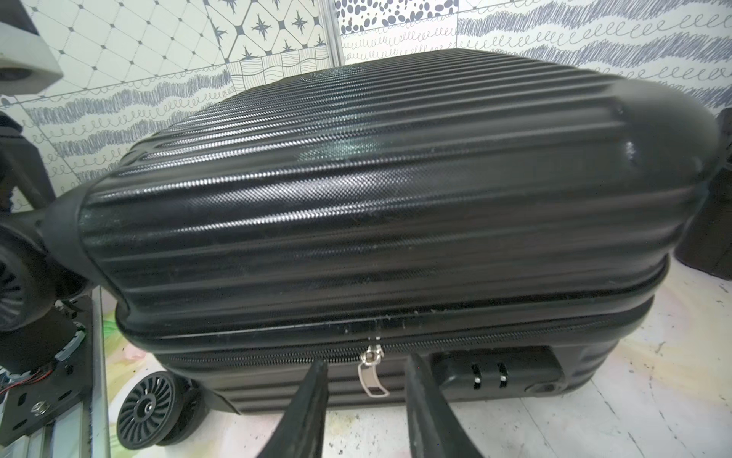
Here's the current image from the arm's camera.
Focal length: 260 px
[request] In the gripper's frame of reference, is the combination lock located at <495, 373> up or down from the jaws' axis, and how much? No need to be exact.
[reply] Go 6 cm down.
